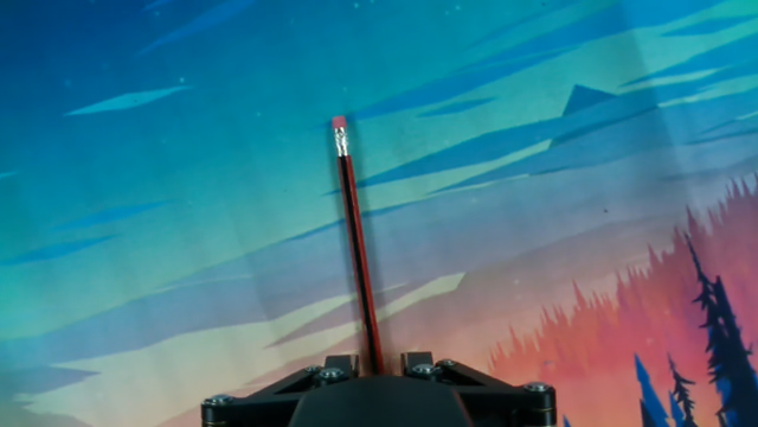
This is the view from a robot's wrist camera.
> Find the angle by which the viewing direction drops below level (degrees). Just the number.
86
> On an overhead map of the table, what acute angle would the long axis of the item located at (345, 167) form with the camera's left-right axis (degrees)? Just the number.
81
